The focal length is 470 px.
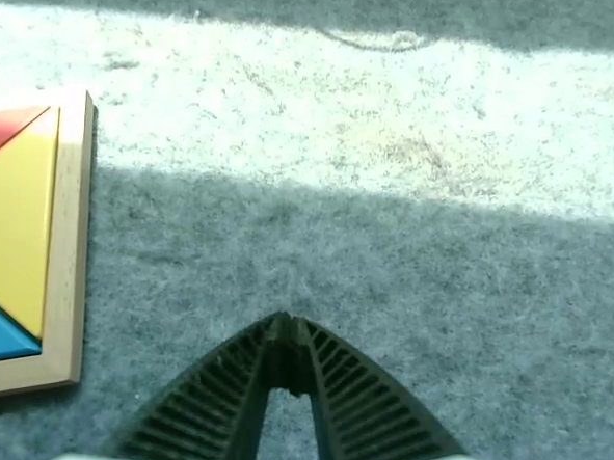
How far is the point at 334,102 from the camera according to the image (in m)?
0.209

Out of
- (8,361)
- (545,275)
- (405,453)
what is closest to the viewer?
(405,453)

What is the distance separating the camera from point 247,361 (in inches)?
4.17

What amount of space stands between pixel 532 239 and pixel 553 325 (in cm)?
3.4

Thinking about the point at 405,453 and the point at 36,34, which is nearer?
the point at 405,453

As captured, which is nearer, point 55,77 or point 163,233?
point 163,233

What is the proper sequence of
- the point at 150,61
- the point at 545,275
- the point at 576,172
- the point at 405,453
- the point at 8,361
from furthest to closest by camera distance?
the point at 150,61 → the point at 576,172 → the point at 545,275 → the point at 8,361 → the point at 405,453

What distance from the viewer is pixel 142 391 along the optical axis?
155 mm

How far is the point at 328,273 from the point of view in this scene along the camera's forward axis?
0.570ft

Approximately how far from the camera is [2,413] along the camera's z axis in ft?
0.496

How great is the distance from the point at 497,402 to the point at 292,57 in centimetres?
16.9

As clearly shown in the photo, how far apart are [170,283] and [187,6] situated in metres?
0.144

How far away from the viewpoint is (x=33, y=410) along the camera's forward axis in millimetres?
152

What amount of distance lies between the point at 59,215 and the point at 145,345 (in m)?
0.057

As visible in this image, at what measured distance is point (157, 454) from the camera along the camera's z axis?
7.9 centimetres

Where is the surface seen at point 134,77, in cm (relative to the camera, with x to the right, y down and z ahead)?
(-7.7, -6.8, 21.3)

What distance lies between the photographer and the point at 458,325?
0.166 meters

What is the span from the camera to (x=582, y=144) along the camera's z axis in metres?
0.202

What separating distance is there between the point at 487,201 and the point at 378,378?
117 mm

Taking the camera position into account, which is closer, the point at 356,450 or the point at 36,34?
the point at 356,450

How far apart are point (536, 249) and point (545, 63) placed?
0.329 ft

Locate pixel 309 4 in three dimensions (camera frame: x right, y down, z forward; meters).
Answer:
(0.001, -0.112, 0.237)

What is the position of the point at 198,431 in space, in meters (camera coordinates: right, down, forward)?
(-0.019, 0.036, 0.084)
